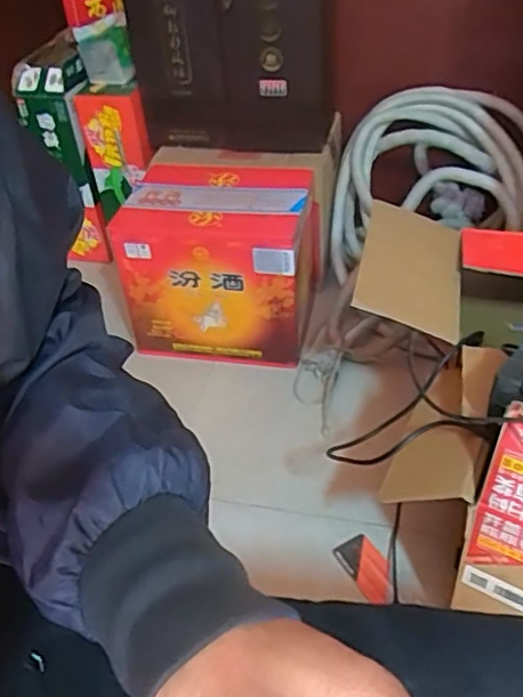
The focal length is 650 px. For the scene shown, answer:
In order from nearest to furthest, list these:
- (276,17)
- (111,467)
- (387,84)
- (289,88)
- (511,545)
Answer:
(111,467)
(511,545)
(276,17)
(289,88)
(387,84)

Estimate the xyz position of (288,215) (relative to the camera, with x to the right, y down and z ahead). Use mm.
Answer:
(44, -219, 1068)

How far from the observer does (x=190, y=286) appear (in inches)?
44.70

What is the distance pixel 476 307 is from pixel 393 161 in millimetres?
389

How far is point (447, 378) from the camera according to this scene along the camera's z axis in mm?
877

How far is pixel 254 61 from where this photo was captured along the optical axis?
1139mm

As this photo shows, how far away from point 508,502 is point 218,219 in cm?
65.7

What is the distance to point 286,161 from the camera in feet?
4.050

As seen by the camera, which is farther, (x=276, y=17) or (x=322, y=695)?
(x=276, y=17)

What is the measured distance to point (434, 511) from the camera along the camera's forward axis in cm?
94.0

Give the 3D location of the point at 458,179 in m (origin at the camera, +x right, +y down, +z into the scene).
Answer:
(0.386, -0.332, 1.286)

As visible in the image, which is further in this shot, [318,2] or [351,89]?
[351,89]

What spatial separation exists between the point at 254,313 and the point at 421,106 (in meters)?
0.523

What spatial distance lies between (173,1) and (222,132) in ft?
0.773

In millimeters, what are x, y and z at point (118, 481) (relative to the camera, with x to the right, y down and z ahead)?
(-61, 56, 274)

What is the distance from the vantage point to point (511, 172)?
4.057 feet

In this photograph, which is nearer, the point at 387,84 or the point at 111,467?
the point at 111,467

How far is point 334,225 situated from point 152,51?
47.9cm

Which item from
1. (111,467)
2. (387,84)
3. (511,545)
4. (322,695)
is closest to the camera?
(322,695)

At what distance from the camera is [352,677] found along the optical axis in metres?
0.223

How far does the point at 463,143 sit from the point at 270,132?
36.6 cm

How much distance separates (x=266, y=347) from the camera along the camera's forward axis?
1201 mm

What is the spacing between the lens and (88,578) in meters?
0.269
